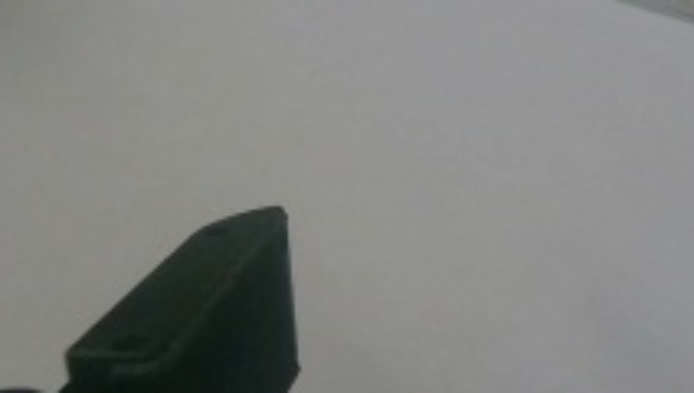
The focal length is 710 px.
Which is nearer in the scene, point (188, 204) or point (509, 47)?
point (188, 204)

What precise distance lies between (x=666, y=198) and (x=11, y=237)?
196mm

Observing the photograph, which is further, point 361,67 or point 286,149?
point 361,67

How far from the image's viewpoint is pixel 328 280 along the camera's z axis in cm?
20.1

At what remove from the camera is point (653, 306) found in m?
0.184

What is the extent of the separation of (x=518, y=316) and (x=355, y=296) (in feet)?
0.146

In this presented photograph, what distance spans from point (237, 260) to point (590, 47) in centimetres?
23.8

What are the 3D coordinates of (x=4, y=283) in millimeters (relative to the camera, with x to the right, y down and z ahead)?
(-90, 23, 209)

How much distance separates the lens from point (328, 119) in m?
0.255

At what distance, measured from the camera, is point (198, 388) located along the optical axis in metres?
0.072

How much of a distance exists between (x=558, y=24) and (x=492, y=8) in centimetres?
3.0

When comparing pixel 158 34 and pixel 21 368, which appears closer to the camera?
pixel 21 368

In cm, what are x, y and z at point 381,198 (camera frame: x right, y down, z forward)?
(1.2, 0.1, 22.4)

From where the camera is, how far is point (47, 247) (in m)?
0.218

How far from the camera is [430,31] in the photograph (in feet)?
0.970

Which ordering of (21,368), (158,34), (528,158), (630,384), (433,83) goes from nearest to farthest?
(630,384) < (21,368) < (528,158) < (433,83) < (158,34)

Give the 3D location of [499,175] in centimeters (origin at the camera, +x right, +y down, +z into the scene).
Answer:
(5.0, -0.7, 22.7)

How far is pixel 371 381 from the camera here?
0.176 m

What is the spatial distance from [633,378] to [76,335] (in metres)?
0.141

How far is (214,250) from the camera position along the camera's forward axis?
3.40 inches

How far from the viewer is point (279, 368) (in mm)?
94

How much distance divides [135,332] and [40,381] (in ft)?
0.420

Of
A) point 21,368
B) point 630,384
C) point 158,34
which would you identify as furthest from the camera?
point 158,34
